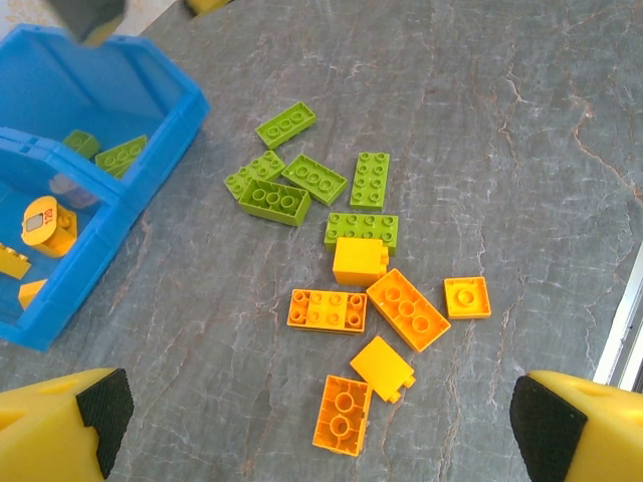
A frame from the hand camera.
Input: What's the camera depth reading for the spot at (285, 88)?
Output: 19.3 inches
Input: Work out how far the spot at (275, 286) is from the bricks at (407, 310).
Output: 4.8 inches
Input: Which object has the greater depth, the spot at (532, 241) or the spot at (180, 219)?
Output: the spot at (180, 219)
Input: Would you say the bricks at (407, 310) lies more than 30 inches from where the camera is? True or false?
Output: false
Input: camera to the spot at (272, 362) distance pls
Output: 13.1 inches
